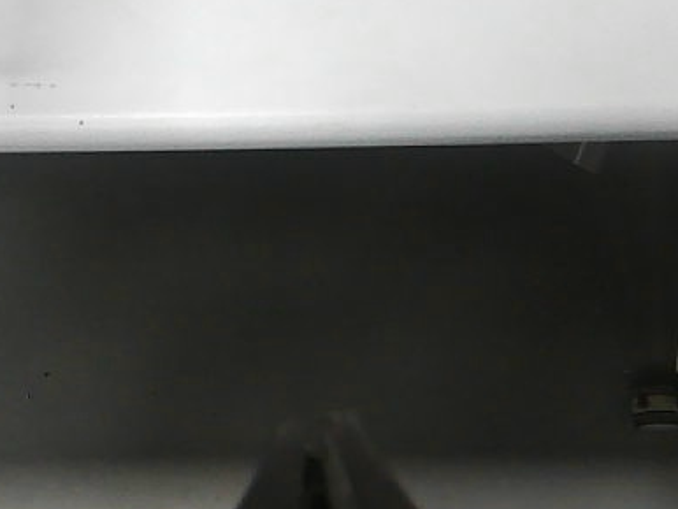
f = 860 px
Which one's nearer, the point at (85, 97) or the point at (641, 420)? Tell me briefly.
The point at (85, 97) sits closer.

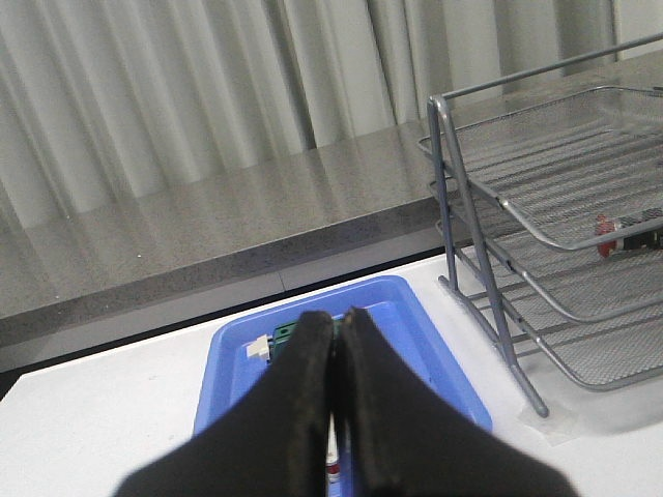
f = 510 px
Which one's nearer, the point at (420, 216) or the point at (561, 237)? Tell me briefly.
The point at (561, 237) sits closer.

